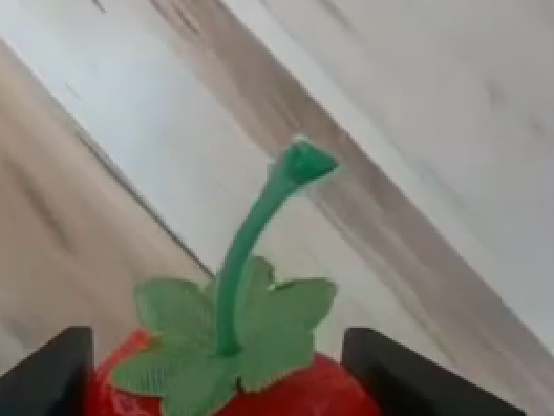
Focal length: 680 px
Input: Quick one: depth of the spot at pixel (492, 211)? Answer in mm.
Output: 161
Input: Work out how far the spot at pixel (215, 156) is from the camera's viewpoint. Answer in mm.
Output: 158
Input: Work out how far the spot at pixel (236, 143) is from the camera's viewpoint. Answer in mm.
Output: 159
Input: what depth is the spot at pixel (395, 3) at
Answer in mm.
Output: 166
Input: What is the distance between the camera and the spot at pixel (267, 314)? Answer in mm.
Output: 86
Input: distance the spot at pixel (236, 143) and the spot at pixel (164, 213)
Answer in mm.
Output: 23
Input: Tell me the distance from the camera to the spot at pixel (164, 213). Answer in mm.
Output: 155
Input: For this image, determine the depth of the spot at pixel (311, 320). Answer in mm.
Output: 89
